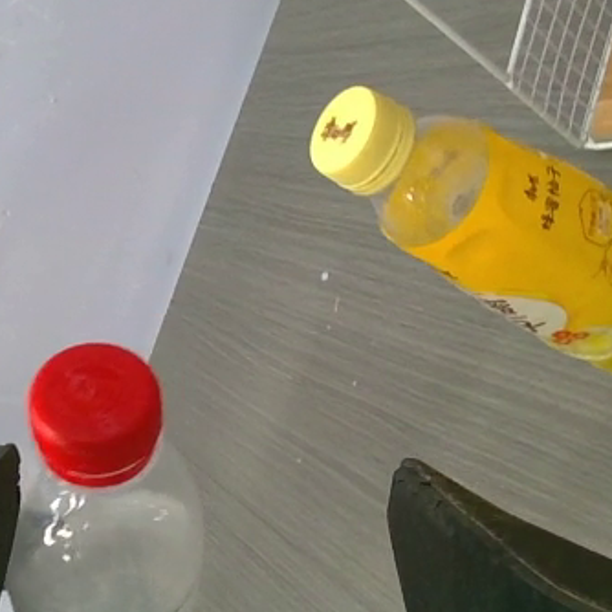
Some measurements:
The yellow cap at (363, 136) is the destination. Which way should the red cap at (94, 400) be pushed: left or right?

Right

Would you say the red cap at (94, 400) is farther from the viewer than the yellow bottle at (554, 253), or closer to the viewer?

Closer

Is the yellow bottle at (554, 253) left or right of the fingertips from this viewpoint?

Right

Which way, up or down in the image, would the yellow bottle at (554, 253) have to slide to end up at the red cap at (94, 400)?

Down

